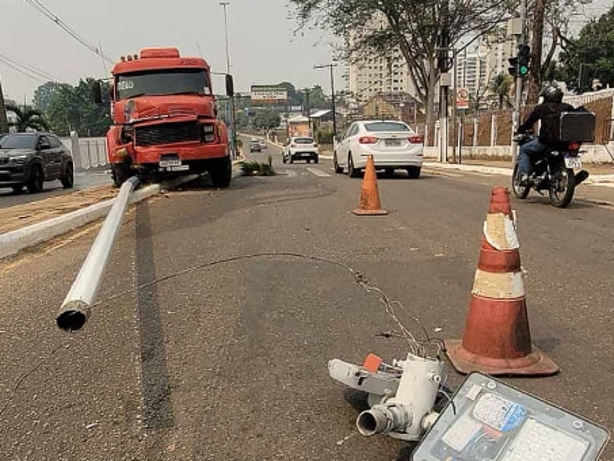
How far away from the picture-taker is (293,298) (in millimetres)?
4179

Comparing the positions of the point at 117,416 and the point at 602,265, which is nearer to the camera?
the point at 117,416

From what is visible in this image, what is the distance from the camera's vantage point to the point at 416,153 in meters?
14.7

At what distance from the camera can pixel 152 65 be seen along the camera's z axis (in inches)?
470

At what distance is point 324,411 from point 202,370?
76cm

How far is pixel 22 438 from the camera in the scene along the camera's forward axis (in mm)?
2350

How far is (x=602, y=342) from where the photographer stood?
336 centimetres

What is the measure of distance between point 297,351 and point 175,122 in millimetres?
8723

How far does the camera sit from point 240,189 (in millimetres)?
12617

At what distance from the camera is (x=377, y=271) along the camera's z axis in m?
4.99

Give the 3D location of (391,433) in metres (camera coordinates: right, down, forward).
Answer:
(0.32, 0.78, 2.18)

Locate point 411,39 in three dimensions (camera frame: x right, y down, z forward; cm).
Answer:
(612, -1119, 3342)

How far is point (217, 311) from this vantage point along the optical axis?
3905 millimetres

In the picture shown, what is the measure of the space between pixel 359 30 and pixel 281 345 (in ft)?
109

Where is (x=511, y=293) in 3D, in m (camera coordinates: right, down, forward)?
(1.05, 0.32, 2.94)

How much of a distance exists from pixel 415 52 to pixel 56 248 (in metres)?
30.8

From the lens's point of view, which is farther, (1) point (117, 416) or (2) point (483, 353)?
(2) point (483, 353)

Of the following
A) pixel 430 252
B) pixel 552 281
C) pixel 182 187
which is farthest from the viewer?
pixel 182 187

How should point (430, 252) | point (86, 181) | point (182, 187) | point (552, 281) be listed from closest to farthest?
point (552, 281), point (430, 252), point (182, 187), point (86, 181)

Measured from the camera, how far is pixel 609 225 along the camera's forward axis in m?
7.18

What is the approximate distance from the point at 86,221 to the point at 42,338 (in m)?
4.96

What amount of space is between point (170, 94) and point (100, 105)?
80.6 inches

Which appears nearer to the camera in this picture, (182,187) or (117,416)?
(117,416)
